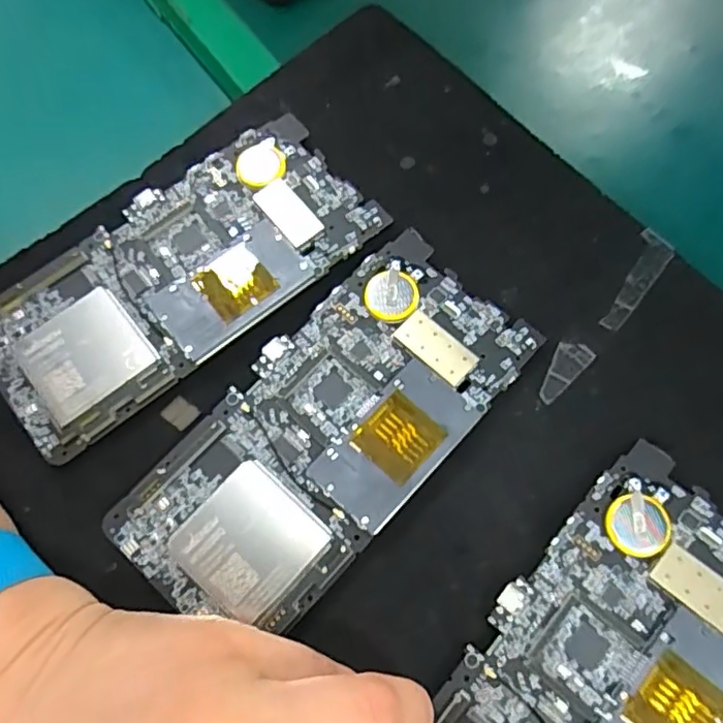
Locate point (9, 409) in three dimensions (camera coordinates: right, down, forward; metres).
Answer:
(-0.129, 0.018, 0.231)

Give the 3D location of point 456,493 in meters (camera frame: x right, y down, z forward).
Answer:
(0.033, 0.046, 0.220)

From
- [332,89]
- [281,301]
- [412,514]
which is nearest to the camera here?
[412,514]

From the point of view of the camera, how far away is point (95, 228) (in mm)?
255

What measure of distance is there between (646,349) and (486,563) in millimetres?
98

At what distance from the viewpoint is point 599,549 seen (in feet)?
0.68

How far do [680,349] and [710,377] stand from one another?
1.4 cm

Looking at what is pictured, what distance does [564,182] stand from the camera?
0.846 ft

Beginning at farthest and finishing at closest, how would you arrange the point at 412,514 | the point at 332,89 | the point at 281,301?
the point at 332,89 > the point at 281,301 > the point at 412,514

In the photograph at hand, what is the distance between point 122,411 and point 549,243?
6.89 inches

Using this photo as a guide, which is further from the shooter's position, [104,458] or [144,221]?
[144,221]

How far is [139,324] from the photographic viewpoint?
0.788ft

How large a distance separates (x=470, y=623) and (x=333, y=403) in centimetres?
8.8

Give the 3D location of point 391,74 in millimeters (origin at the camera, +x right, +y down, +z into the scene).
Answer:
(13, -122, 275)

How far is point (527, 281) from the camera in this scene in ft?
0.81

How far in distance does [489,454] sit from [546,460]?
0.067 ft

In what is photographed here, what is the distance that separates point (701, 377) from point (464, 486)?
0.09 metres

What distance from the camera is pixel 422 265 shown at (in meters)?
0.24

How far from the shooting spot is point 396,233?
248 mm

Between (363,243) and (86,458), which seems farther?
(363,243)

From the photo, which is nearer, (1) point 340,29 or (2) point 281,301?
(2) point 281,301

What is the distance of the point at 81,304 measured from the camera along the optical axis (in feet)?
0.79

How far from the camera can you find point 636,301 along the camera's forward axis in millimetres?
239
